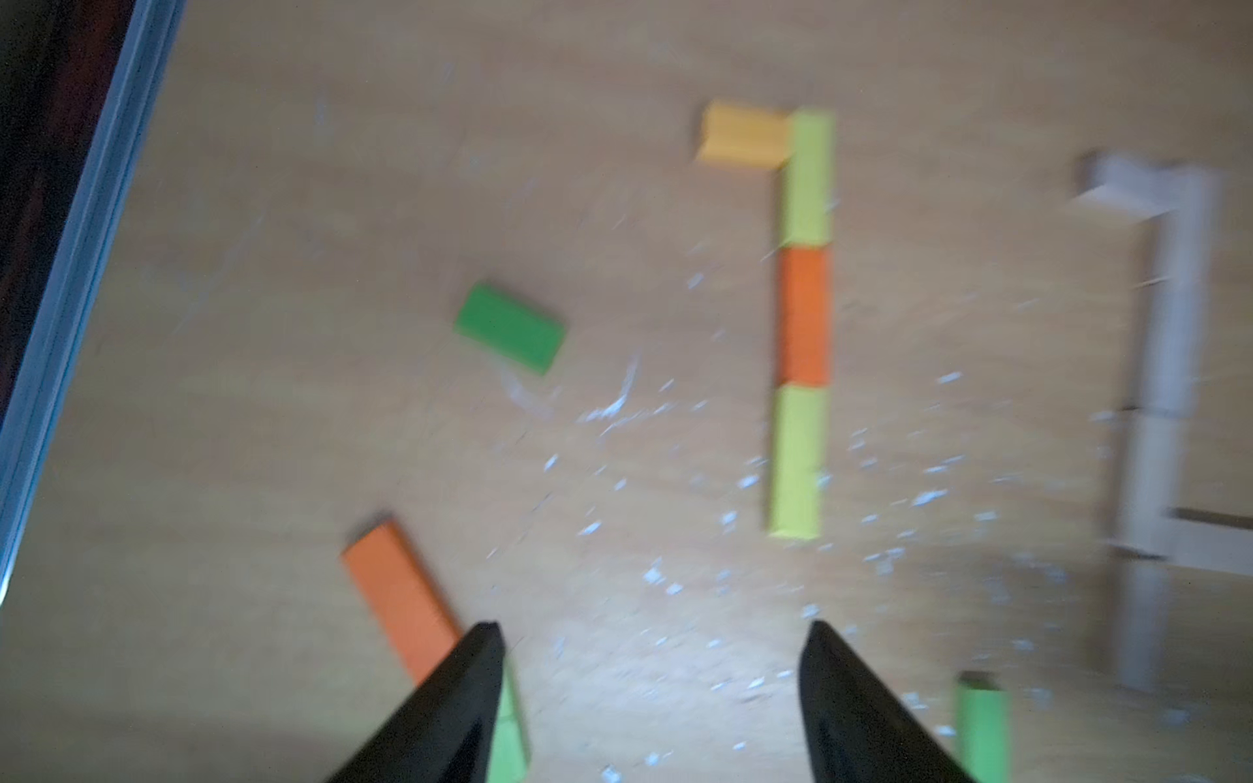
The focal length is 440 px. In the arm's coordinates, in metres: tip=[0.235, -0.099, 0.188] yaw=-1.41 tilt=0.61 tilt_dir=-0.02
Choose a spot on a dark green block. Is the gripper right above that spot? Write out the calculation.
Dark green block: at (510, 327)
Where the gripper would land: (604, 522)
Offset right in the image ~ -0.059 m
Offset up in the image ~ 0.111 m
Image right, in the arm's axes = (cos(yaw), sin(yaw)) = (cos(-1.41), sin(-1.41)) = (0.160, -0.987)
Image up, in the arm's axes = (-sin(yaw), cos(yaw)) = (0.987, 0.160)
Move = offset right * image right + offset up * image up = -0.059 * (0.160, -0.987) + 0.111 * (0.987, 0.160) = (0.100, 0.076) m
Target = tip + move = (0.235, -0.099) + (0.100, 0.076) = (0.335, -0.023) m
Length of the move = sqrt(0.100**2 + 0.076**2) = 0.126 m
Lined up (within 0.02 m)? 0.126 >= 0.02, so no
